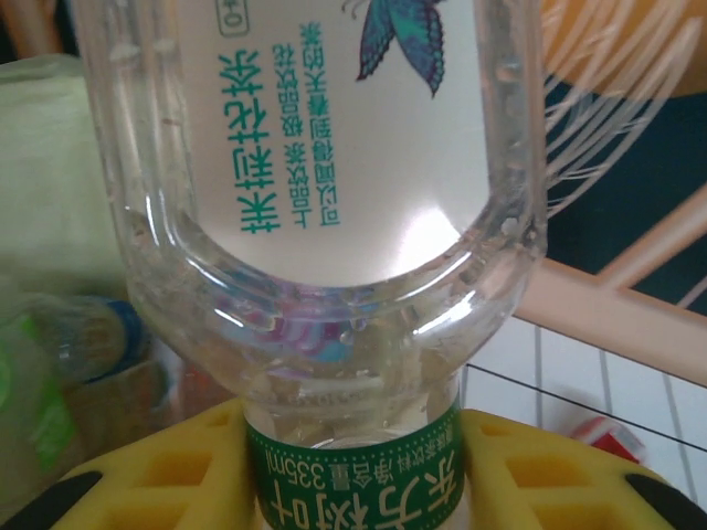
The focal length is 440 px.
the camera and the spot at 81,105 less than 0.11 meters apart? Return JSON.
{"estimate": false}
Along the viewing direction, how far away is the liner near 53,182? In m, please. Round it. Return JSON.
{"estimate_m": 0.26}
Could you estimate how far the spot at 422,477 is from the camera? In m, please. Round it. Return JSON.
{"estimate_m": 0.07}
please estimate depth for the spot at 589,177
In m, please. Round it. Return JSON.
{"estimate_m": 0.43}
Nearer to camera: the spot at 674,441, or the spot at 559,220? Return JSON.
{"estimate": "spot at 559,220"}
Can you tell how far the spot at 210,233 is from the camera? In m, please. Round it. Return JSON.
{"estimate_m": 0.06}
Give an estimate of the distance between the spot at 589,177 and the liner near 53,182. In m, please. Round it. Return JSON.
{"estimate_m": 0.45}
Does the spot at 641,108 sit beyond the 0.2 meters mark from the camera? Return JSON.
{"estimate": true}
